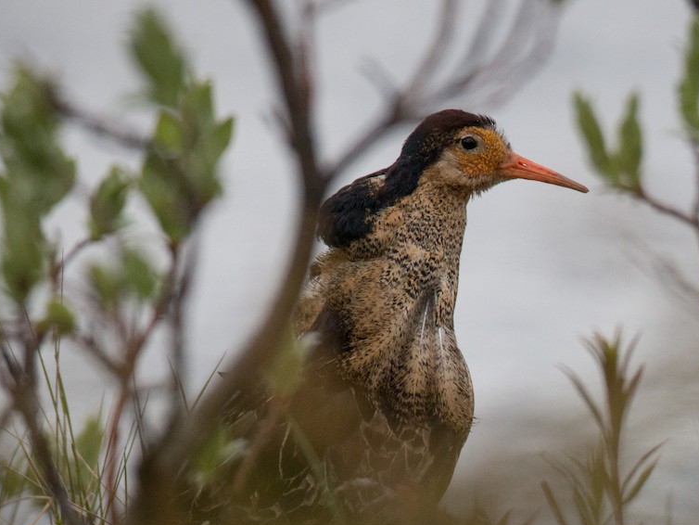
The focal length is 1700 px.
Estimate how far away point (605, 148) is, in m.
0.489
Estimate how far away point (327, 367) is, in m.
0.753
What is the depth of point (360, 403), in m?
0.749
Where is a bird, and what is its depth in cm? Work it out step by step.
Pixel: (398, 313)
Edge pixels: (351, 510), (448, 109)
Apparent size = sqrt((448 - 351)^2 + (510 - 109)^2) = 413 px
Real size ≈ 18.6 cm
Depth = focal length * real size / apparent size = 1700 * 18.6 / 413 = 76.6 cm
